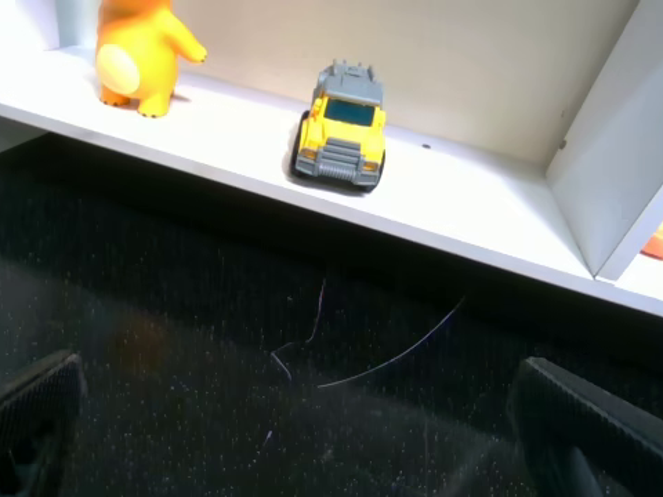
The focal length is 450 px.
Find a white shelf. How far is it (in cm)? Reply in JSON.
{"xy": [488, 207], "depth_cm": 33.5}
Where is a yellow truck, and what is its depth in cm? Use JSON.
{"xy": [343, 124], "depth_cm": 29.2}
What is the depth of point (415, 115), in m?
0.445
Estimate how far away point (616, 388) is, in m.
0.326
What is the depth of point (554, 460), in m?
0.083
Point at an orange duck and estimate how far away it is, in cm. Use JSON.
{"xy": [144, 50], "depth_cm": 34.3}
